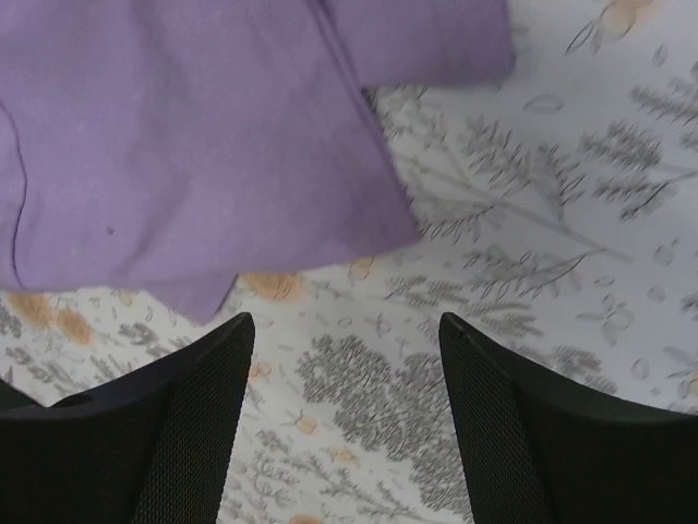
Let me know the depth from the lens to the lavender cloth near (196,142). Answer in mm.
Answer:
198mm
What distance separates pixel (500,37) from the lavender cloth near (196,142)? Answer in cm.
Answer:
13cm
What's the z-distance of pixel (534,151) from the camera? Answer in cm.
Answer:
15cm
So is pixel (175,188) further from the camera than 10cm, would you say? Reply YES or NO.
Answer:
YES
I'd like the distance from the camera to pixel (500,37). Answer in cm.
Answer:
14cm
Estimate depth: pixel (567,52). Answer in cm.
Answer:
14cm
